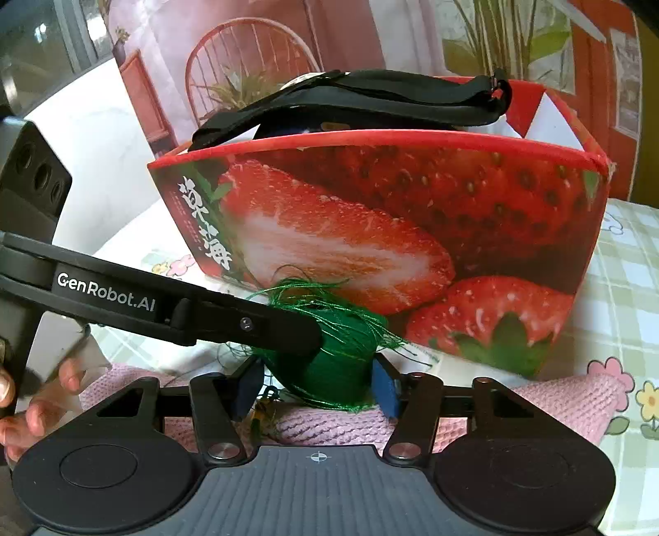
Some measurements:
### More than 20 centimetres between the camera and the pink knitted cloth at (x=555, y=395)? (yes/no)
no

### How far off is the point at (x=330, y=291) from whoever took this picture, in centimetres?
The point at (x=330, y=291) has a depth from the camera of 19.8 centimetres.

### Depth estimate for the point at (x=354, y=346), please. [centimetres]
The estimated depth of the point at (x=354, y=346) from the camera is 13.3 centimetres.

